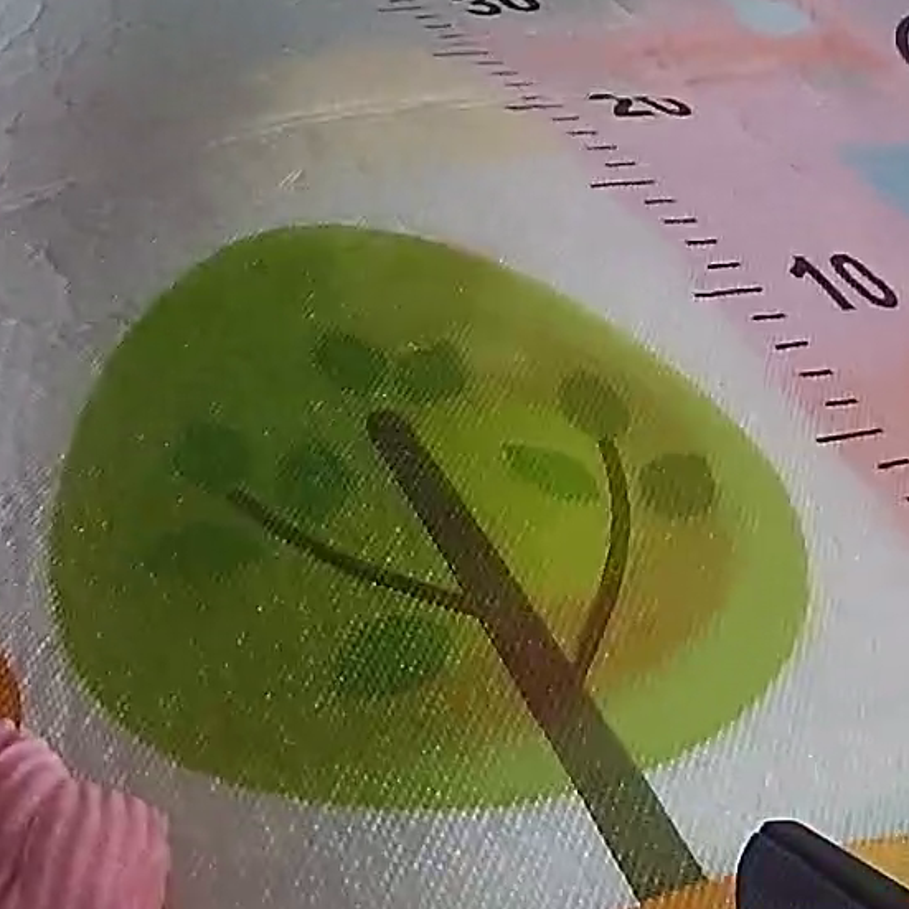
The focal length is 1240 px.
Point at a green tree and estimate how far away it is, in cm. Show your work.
Position in the image: (393, 530)
Edge pixels: (78, 426), (783, 661)
Size in pixels = √((783 - 78)² + (661 - 426)²) = 743 px
Physical size ≈ 13.6 cm
Depth = focal length × physical size / size in pixels = 1240 × 13.6 / 743 = 22.7 cm
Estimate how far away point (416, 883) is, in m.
0.16
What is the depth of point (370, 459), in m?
0.23
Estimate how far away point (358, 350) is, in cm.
24.9
